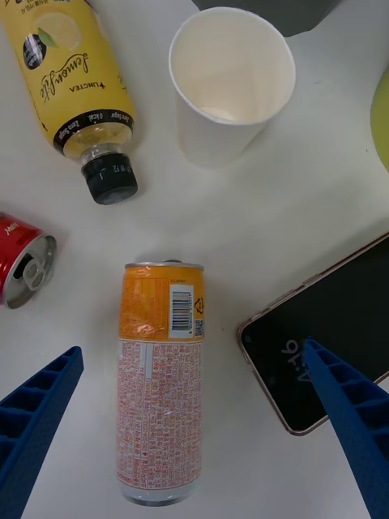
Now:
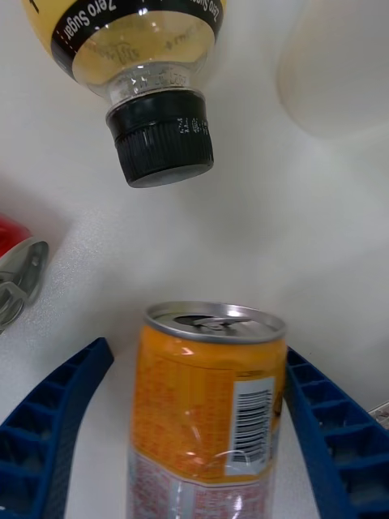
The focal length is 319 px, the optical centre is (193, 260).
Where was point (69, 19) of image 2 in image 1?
[60, 132]
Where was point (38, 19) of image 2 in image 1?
[47, 133]
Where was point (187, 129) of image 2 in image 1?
[118, 170]
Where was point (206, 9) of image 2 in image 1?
[120, 118]
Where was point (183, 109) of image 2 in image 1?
[116, 161]
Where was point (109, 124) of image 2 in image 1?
[82, 173]
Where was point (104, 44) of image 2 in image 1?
[76, 139]
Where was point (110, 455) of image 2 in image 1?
[102, 377]
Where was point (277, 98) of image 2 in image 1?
[180, 152]
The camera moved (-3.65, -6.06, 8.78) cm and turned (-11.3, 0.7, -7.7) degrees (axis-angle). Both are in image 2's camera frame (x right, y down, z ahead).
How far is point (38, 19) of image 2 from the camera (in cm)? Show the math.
In image 1: (47, 133)
Lens distortion: small
Corrected for the turn = (47, 133) rotated by (11.3, -0.7, 7.7) degrees = (50, 30)
Shift in x = 50 - 38 = 12 px
Pixels from centre = 50 - 193 = -143 px
Depth = (focal length * move right - pixels from centre * move ahead) / shift = (319 * (-3.65) - (-143) * 8.78) / 12 = (-1164.35 - (-1255.54)) / 12 = 91.19 / 12 = 7.6 cm
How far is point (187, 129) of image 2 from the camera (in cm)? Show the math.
In image 1: (118, 170)
Lens distortion: small
Corrected for the turn = (118, 170) rotated by (11.3, -0.7, 7.7) degrees = (126, 86)
Shift in x = 126 - 187 = -61 px
Pixels from centre = 126 - 193 = -67 px
Depth = (focal length * move right - pixels from centre * move ahead) / shift = (319 * (-3.65) - (-67) * 8.78) / (-61) = (-1164.35 - (-588.26)) / (-61) = -576.09 / (-61) = 9.4 cm
